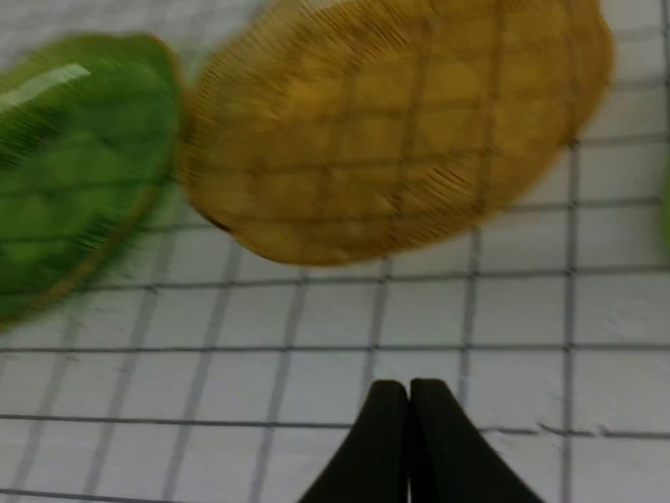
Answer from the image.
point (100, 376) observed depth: 381 millimetres.
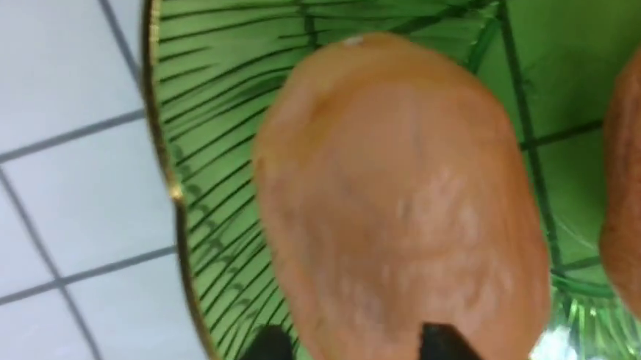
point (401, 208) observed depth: 108 millimetres.
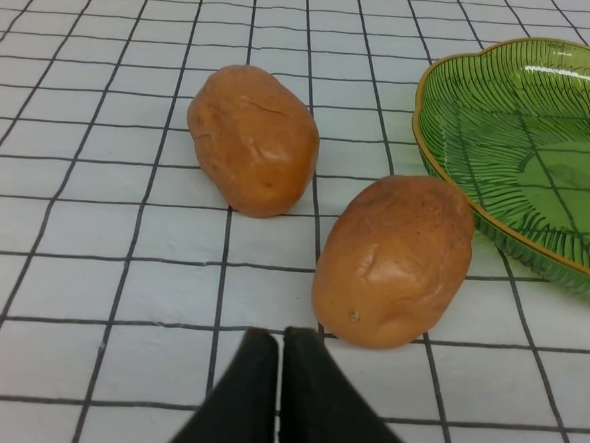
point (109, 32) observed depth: 481 millimetres.
